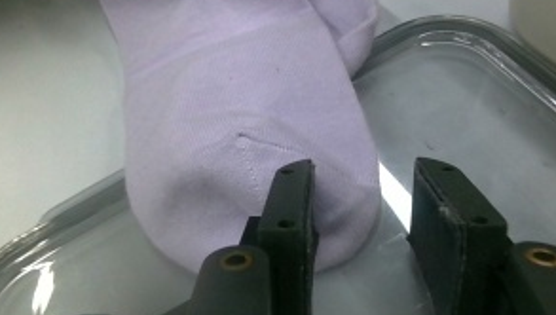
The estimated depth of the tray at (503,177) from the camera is 0.113 meters.
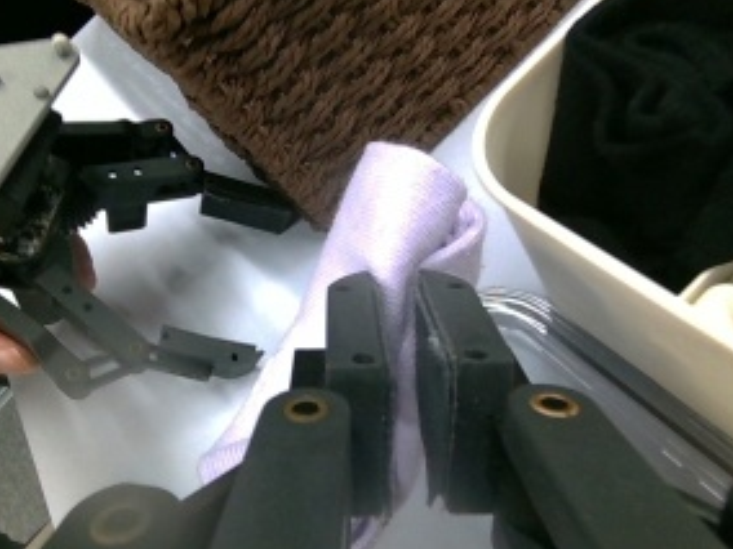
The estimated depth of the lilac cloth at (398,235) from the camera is 0.101 meters.
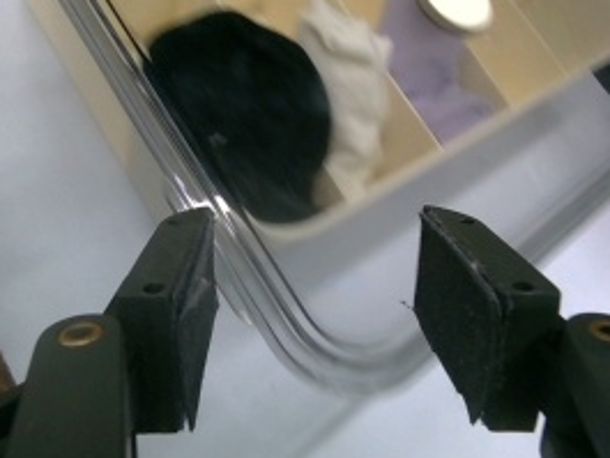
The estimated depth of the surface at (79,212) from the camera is 0.195 meters.
